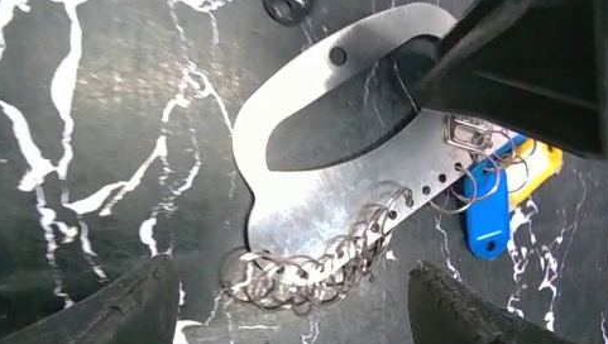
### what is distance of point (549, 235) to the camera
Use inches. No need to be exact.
11 in

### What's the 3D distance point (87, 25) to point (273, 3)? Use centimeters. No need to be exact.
7 cm

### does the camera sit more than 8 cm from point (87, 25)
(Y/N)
Y

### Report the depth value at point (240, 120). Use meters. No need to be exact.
0.22 m

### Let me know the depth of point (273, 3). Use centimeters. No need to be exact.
22 cm

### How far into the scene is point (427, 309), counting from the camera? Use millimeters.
125 mm

